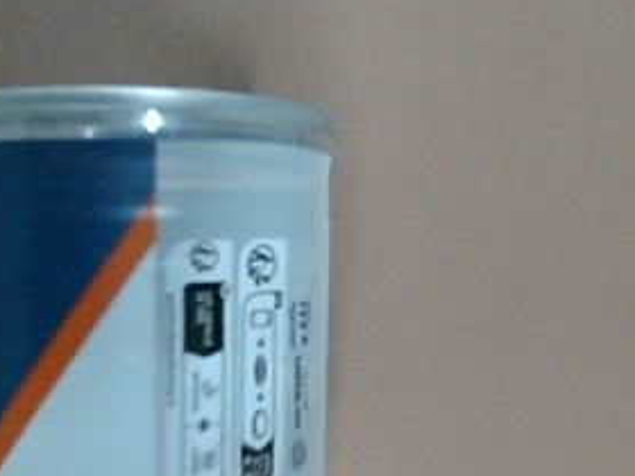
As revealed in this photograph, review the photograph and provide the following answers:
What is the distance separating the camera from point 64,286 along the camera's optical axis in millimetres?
122

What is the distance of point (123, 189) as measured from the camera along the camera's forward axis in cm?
12.4

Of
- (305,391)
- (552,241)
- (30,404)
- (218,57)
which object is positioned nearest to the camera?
(30,404)

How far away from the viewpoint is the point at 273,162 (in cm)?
13.9

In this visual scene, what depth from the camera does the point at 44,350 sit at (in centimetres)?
12.1

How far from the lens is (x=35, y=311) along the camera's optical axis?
12.1 cm

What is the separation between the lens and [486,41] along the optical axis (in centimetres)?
21.6

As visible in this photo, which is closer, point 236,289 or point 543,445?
point 236,289

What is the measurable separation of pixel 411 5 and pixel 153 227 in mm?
109

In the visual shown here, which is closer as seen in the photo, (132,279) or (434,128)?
(132,279)

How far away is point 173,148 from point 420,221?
0.095 m

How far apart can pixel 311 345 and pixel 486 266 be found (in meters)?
0.076

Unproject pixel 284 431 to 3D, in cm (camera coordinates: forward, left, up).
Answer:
(14.1, 0.5, -3.2)

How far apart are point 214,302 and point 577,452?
0.131 meters

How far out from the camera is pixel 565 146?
22.1 cm

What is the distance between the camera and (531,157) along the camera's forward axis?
21.9 cm

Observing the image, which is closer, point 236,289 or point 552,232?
point 236,289

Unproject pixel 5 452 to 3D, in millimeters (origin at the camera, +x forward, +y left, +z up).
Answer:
(121, 45, -31)

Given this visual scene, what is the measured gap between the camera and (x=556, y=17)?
0.723 feet

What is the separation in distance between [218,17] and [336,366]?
83 millimetres

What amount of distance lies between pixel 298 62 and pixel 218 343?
0.091 metres

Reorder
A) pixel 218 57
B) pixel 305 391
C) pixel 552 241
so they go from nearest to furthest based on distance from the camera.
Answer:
pixel 305 391, pixel 218 57, pixel 552 241

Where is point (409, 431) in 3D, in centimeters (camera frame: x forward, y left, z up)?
(21.0, -2.2, -4.6)
